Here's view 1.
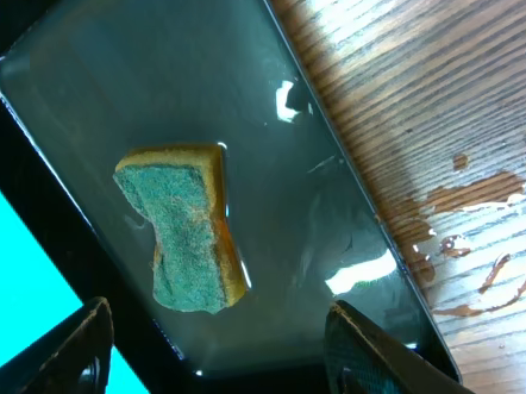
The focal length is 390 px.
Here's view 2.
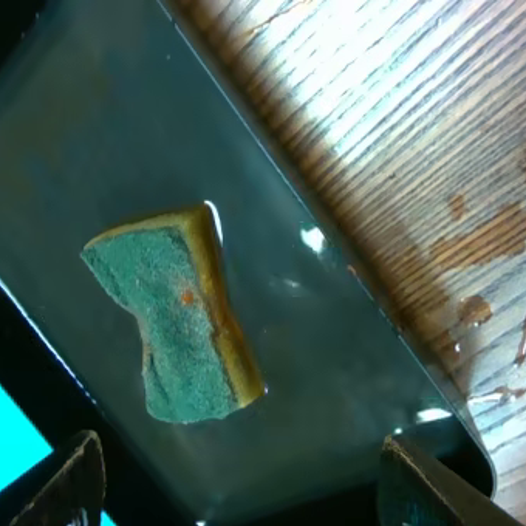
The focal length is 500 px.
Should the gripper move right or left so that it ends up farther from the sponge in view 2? Right
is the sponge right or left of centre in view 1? Left
